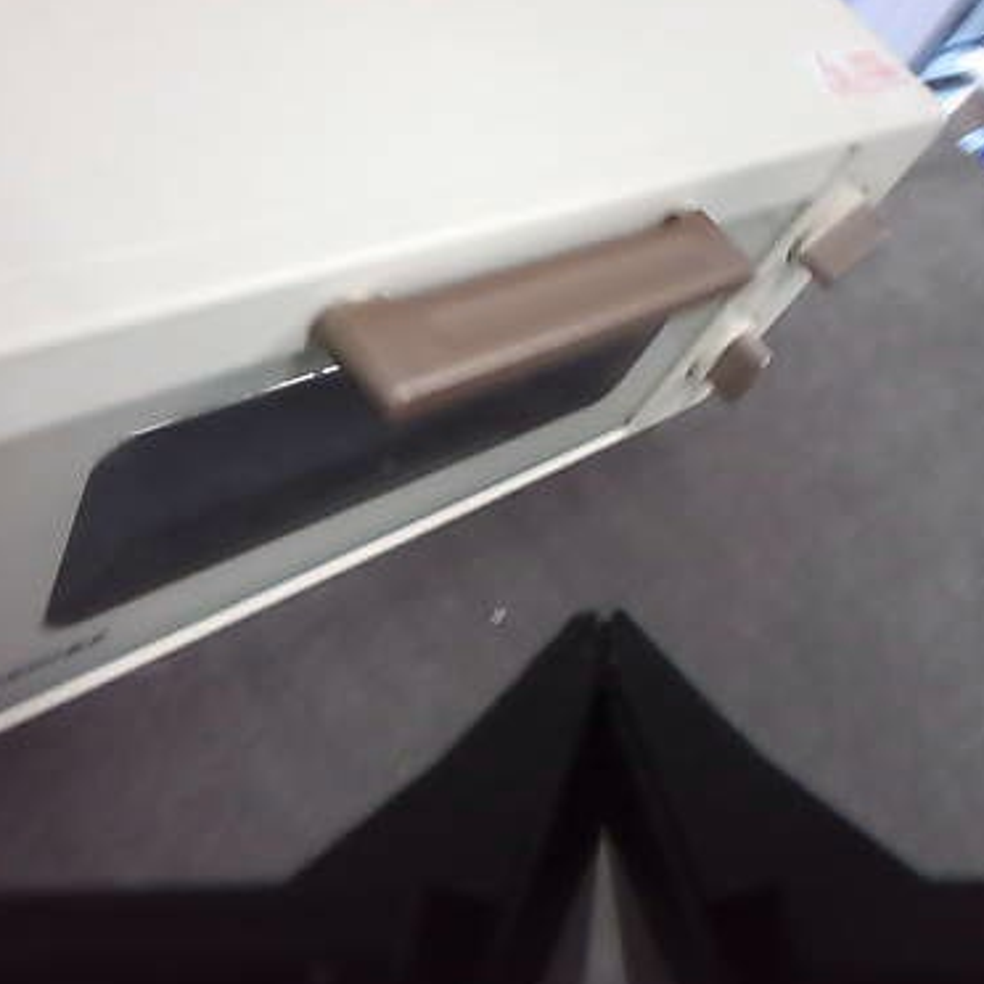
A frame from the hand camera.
Before the grasp: does the beige handle at (x=525, y=313) fit within a 2 inches grip aperture?
Answer: yes
Please determine how far apart the oven at (x=260, y=170) and the beige handle at (x=525, y=313) are.
Answer: about 2.6 inches
How far away does the oven at (x=260, y=170) sit from the point where this was shot?
Answer: about 9.8 inches
